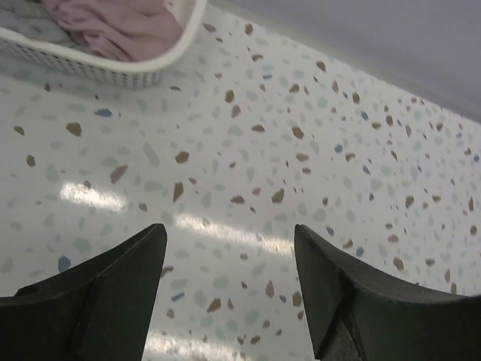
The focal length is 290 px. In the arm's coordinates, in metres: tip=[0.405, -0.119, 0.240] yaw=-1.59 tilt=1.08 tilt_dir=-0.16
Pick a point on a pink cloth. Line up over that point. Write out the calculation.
Pink cloth: at (124, 30)
Spot straight below the gripper: (186, 242)
Error right in the image ≈ -0.085 m
Error up in the image ≈ 0.218 m
Image right, in the arm's axes = (cos(yaw), sin(yaw)) = (cos(-1.59), sin(-1.59)) = (-0.019, -1.000)
Image up, in the arm's axes = (-sin(yaw), cos(yaw)) = (1.000, -0.019)
Move = error right × image right + error up × image up = -0.085 × (-0.019, -1.000) + 0.218 × (1.000, -0.019) = (0.220, 0.081) m
Target = tip + move = (0.405, -0.119) + (0.220, 0.081) = (0.625, -0.038) m
Distance to move = √(0.220² + 0.081²) = 0.234 m
Lined up already (within 0.02 m)? 0.234 ≥ 0.02, so no
